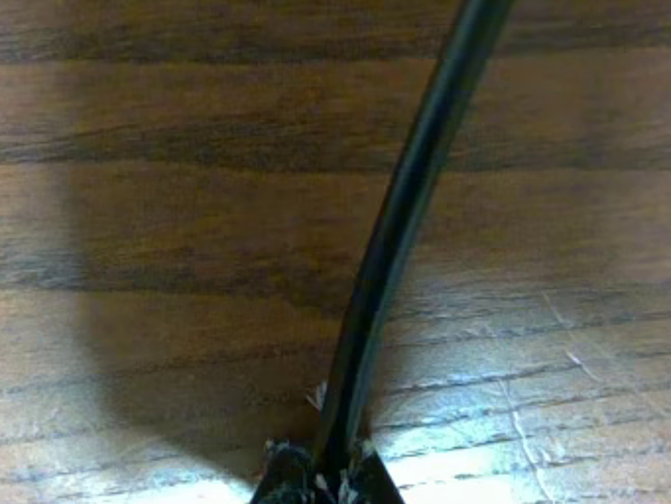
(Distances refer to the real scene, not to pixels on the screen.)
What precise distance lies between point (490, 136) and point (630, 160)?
1.8 cm

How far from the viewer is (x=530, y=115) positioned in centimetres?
8.2

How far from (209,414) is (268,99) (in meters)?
0.046

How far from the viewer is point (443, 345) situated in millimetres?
90

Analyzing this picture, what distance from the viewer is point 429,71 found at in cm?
8.0

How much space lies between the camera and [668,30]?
79mm

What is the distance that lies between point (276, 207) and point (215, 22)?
24mm

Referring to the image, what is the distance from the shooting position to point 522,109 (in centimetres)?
8.1

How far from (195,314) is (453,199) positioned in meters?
0.038

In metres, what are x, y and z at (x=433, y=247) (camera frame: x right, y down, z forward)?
(0.013, -0.001, 0.086)

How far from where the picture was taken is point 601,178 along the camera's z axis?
0.275 ft

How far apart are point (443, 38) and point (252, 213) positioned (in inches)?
1.27

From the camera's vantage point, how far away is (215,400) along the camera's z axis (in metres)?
0.092

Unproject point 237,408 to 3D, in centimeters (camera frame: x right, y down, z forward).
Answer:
(-1.4, 2.3, 9.3)

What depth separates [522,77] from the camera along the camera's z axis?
80mm

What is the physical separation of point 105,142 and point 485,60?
0.049 meters

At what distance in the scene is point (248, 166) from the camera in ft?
0.273

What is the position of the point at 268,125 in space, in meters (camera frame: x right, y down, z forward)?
(-0.009, -0.016, 0.082)
